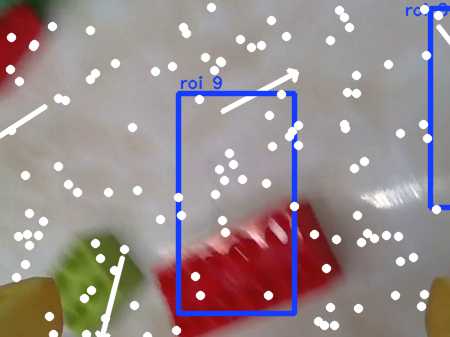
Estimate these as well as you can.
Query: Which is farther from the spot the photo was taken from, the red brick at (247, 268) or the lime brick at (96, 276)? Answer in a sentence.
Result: The lime brick is further.
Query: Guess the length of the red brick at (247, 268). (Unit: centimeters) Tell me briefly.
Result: About 6.4 cm.
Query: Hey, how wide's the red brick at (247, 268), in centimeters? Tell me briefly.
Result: Around 2.9 cm across.
